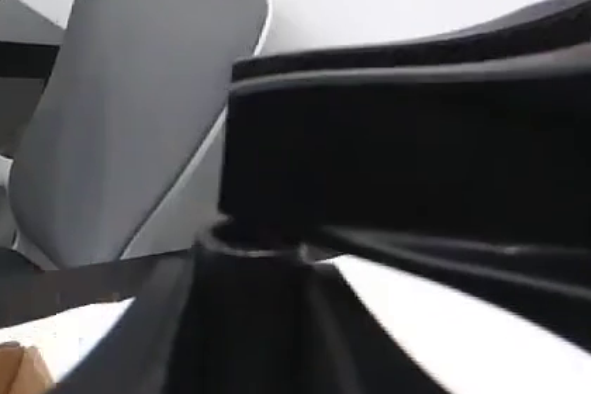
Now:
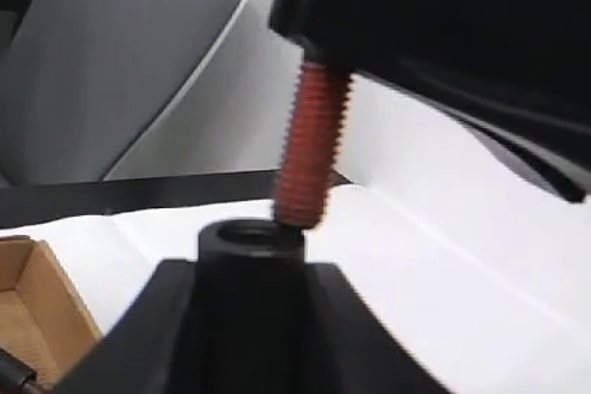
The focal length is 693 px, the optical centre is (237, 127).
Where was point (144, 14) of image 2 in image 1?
[158, 78]
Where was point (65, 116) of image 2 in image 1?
[87, 184]
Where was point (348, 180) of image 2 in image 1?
hidden
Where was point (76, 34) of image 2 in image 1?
[95, 101]
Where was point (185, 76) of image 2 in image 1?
[200, 140]
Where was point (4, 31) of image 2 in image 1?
[32, 98]
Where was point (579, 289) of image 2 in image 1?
out of view
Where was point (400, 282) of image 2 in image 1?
[437, 355]
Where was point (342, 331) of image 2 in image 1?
on the gripper
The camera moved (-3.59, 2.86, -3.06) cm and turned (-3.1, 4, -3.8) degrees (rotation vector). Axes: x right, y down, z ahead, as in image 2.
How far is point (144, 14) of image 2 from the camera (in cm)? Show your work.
Same point in image 1: (158, 78)
Lens distortion: small
Without the rotation = (158, 78) rotated by (3.1, -4, 3.8) degrees = (113, 33)
Shift in x = 113 − 144 = -31 px
Pixels from centre = 113 − 237 = -124 px
Depth = (focal length × move right − pixels from centre × move ahead) ÷ shift = (693 × (-3.59) − (-124) × (-3.06)) ÷ (-31) = (-2487.87 − 379.44) ÷ (-31) = -2867.31 ÷ (-31) = 92.5 cm
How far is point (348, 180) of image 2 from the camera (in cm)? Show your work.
Same point in image 1: hidden, so can't triangulate
Depth ≈ 88.6 cm
